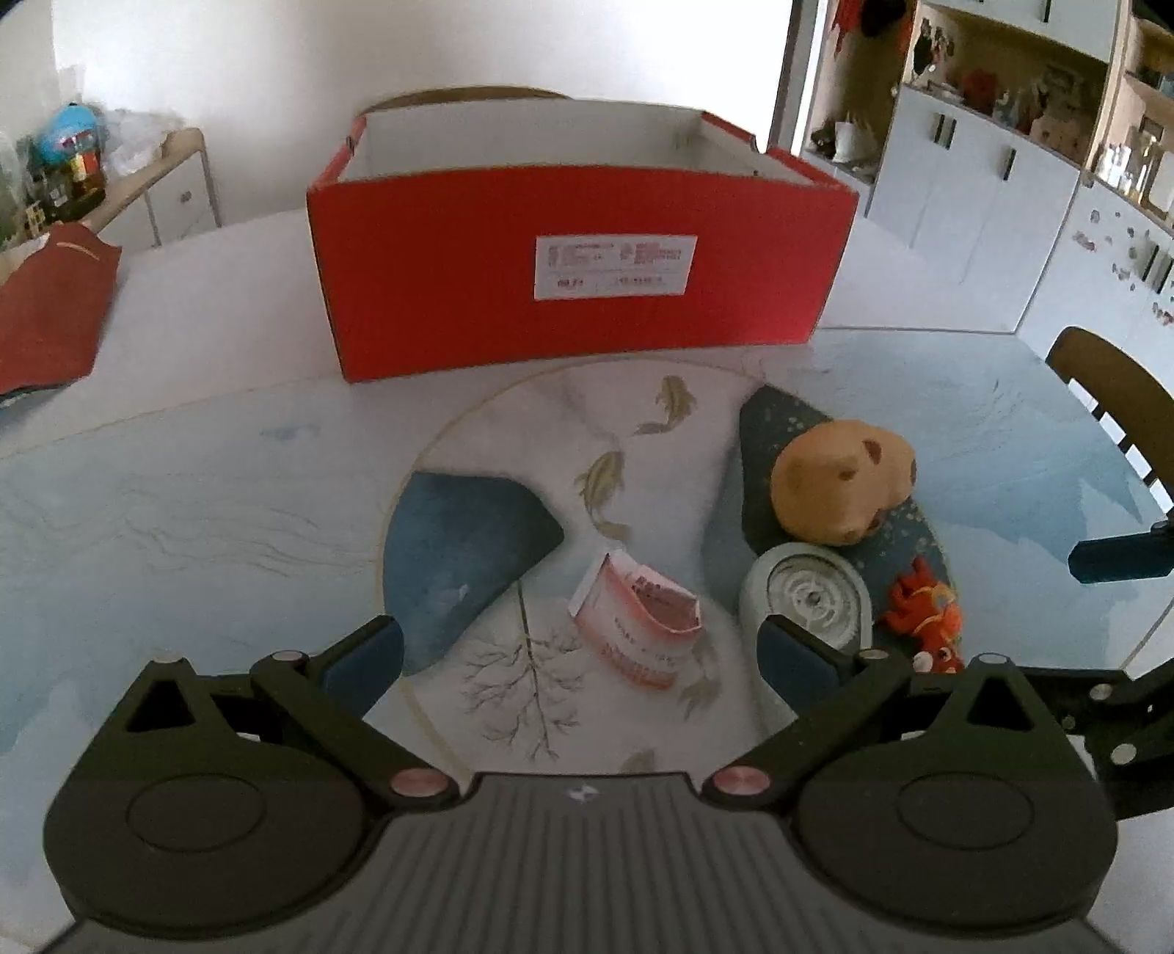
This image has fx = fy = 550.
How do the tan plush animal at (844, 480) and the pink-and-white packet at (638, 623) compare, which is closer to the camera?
The pink-and-white packet.

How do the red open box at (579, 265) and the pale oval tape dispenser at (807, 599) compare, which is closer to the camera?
The pale oval tape dispenser.

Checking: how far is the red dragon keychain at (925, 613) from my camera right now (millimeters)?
169 millimeters.

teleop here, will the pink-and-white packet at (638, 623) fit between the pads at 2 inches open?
Yes.

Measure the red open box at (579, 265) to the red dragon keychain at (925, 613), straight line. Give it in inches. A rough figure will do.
8 inches.

